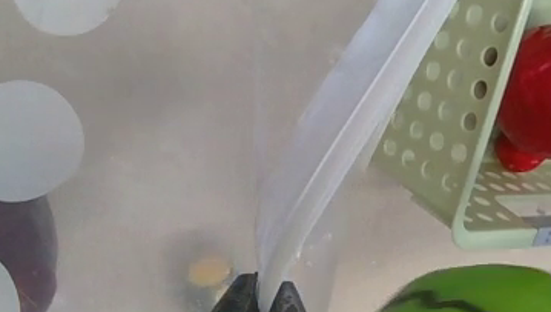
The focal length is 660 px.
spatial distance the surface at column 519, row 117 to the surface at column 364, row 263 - 12.7 centimetres
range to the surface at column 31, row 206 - 27.4 centimetres
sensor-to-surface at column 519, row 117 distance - 34.5 centimetres
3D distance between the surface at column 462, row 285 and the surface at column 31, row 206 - 18.4 centimetres
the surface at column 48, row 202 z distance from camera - 28.0 centimetres
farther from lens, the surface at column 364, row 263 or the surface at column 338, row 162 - the surface at column 364, row 263
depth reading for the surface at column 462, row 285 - 16.3 centimetres
